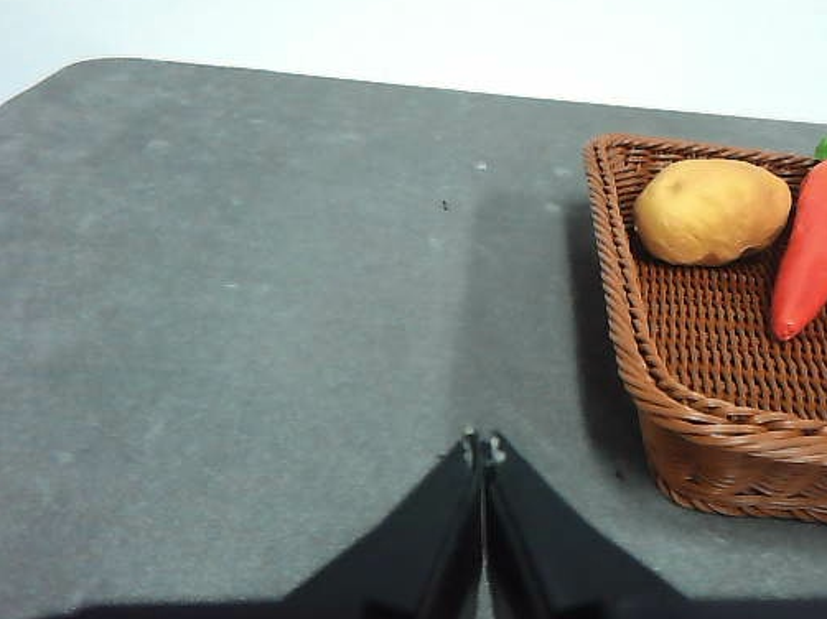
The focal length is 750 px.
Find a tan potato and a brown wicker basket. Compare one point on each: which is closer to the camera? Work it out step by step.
Tan potato: at (707, 213), depth: about 40.6 cm
Brown wicker basket: at (755, 412), depth: about 24.1 cm
Comparison: 24.1 < 40.6
Answer: brown wicker basket
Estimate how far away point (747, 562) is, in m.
0.269
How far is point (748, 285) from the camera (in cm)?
42.8
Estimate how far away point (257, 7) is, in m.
0.654
